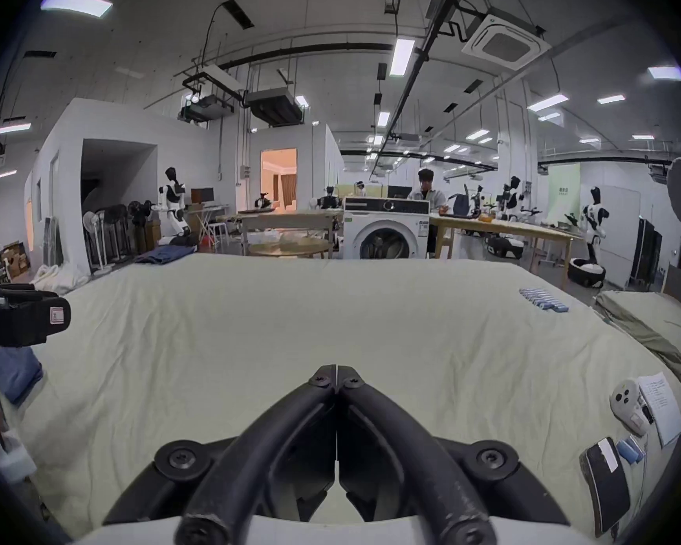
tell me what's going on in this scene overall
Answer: it's a big indoor workspace with white walls, ceiling lights and several robots standing around. a black gripper is closed over a wide surface covered in a pale green cloth, with a few small items near its right side. tables and at least one person can be seen in the background.
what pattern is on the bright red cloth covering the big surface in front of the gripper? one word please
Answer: green
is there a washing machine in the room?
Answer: yes, there's a white front-loading one past the far edge of the covered surface.
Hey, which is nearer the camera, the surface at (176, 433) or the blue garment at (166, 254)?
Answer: the surface at (176, 433)
